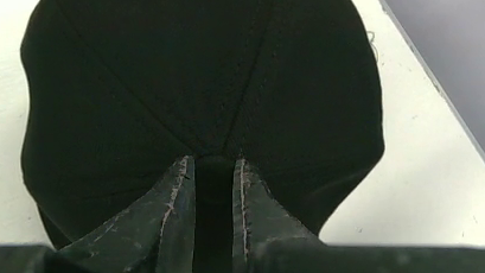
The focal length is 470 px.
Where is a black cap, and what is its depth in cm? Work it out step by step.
Location: (193, 37)
Edge pixels: (29, 109), (380, 91)
Span in pixels = √((380 - 29)² + (109 - 91)²) = 351 px
Real span ≈ 13.1 cm
Distance = focal length · real span / span in pixels = 470 · 13.1 / 351 = 17.5 cm
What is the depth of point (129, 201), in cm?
15.1
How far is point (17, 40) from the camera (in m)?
0.378
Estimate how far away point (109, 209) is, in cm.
15.2
